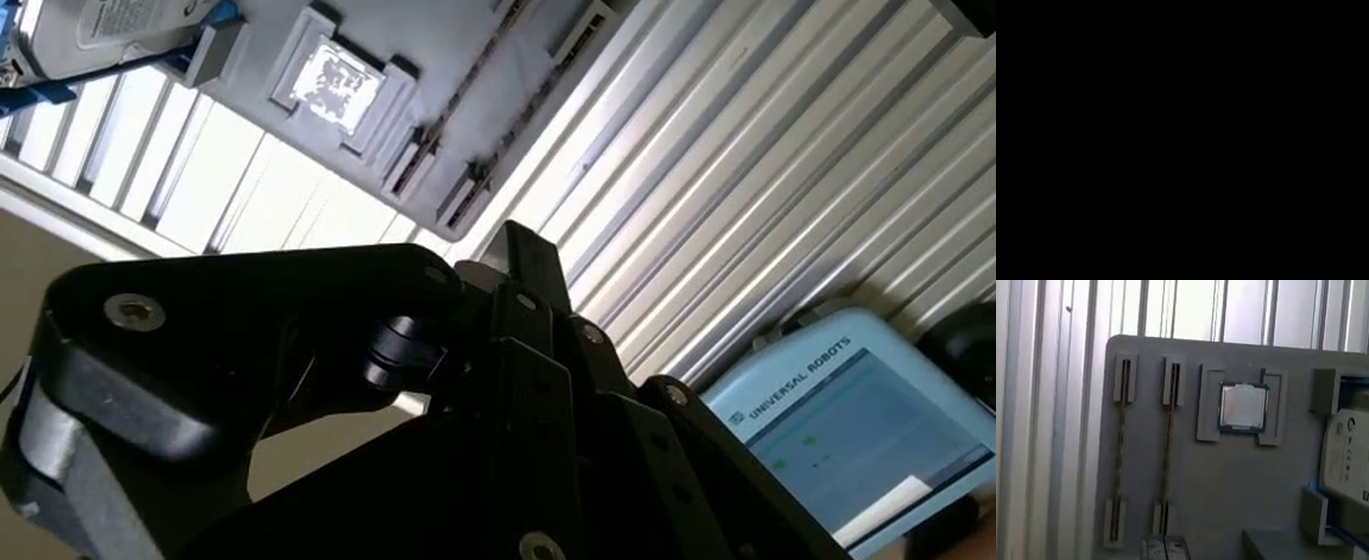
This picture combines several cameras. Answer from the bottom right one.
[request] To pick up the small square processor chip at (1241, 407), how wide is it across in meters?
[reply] 0.034
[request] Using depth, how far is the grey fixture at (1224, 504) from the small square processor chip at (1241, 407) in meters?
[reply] 0.078
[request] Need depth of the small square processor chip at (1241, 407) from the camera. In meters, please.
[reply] 0.350
